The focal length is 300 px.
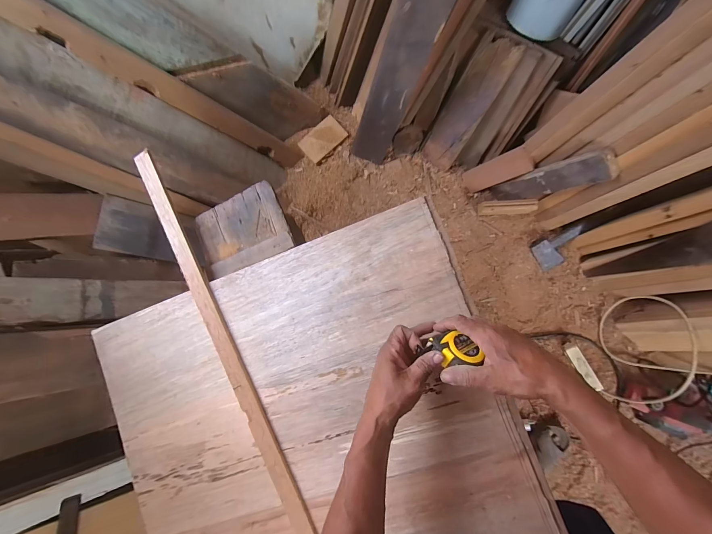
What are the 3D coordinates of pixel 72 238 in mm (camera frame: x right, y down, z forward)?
(-706, -72, 744)

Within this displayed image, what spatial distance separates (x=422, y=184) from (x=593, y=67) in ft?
1.809

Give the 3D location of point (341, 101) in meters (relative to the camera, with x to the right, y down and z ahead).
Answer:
(-0.054, -0.631, 1.137)

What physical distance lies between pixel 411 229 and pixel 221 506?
0.611 meters

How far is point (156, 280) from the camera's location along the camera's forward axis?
840 mm

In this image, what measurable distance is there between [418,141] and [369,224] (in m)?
0.716

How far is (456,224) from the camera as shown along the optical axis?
1.116 meters

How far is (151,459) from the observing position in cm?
56.8

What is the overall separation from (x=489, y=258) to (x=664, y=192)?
492 millimetres

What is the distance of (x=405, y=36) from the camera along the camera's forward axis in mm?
728

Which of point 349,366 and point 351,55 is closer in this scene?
point 349,366

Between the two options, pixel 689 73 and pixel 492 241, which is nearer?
pixel 689 73

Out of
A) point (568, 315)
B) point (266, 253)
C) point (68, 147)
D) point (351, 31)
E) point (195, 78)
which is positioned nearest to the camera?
point (266, 253)

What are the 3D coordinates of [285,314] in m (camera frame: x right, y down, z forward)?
(-0.130, 0.087, 0.548)

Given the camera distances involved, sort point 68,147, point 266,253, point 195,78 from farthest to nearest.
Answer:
1. point 195,78
2. point 68,147
3. point 266,253

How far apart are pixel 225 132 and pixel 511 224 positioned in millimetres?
1031

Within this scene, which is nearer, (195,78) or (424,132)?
(195,78)

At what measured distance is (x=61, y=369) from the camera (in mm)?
593

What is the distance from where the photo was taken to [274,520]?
1.744 ft

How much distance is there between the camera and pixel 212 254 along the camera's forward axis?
60.8 cm

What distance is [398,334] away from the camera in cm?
42.4

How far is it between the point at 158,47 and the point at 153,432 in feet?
3.006

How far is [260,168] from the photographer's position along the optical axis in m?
1.060
